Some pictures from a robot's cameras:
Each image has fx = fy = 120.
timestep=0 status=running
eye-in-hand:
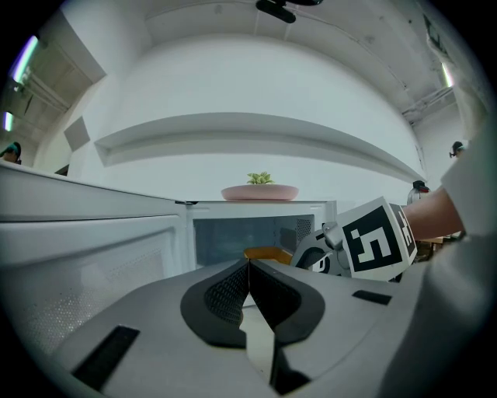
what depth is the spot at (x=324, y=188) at About 726 millimetres
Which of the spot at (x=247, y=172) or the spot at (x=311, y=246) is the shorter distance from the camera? The spot at (x=311, y=246)
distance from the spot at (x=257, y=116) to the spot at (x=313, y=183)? About 533 millimetres
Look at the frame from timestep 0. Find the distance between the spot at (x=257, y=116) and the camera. About 557 millimetres
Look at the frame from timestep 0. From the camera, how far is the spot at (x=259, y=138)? About 696 millimetres
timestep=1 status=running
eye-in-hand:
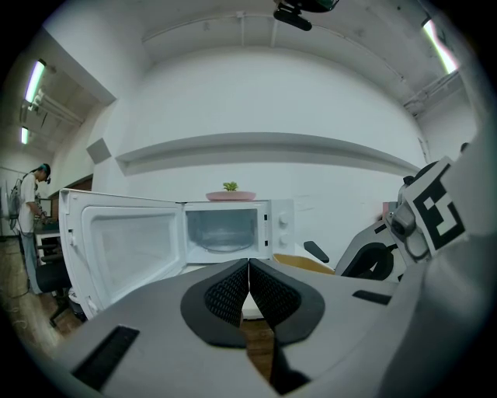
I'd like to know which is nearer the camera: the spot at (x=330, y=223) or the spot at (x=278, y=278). The spot at (x=278, y=278)
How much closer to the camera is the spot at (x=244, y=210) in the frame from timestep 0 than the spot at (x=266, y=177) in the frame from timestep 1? 643 millimetres
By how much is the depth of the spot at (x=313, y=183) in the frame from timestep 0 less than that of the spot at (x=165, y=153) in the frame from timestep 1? 158 millimetres
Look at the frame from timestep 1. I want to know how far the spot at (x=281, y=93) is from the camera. About 757 millimetres
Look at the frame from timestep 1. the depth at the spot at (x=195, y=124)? About 729 millimetres
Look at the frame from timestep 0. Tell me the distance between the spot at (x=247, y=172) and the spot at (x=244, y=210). About 479 millimetres
